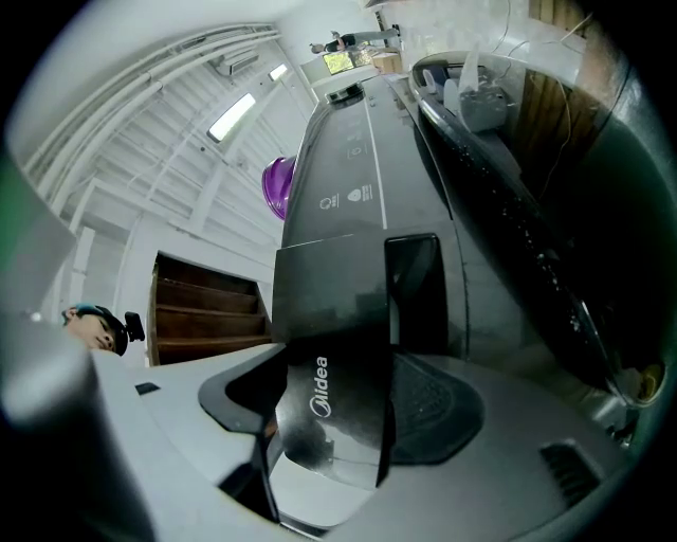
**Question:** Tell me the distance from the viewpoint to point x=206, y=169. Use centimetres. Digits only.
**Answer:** 137.5

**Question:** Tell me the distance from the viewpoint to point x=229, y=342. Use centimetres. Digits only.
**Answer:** 119.0

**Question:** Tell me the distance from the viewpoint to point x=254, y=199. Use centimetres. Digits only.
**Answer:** 213.3

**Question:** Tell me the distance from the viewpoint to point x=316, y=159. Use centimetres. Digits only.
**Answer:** 14.8

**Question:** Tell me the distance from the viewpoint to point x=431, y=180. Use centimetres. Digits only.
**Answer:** 10.9

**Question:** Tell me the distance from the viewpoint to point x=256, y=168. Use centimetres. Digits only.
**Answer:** 211.5

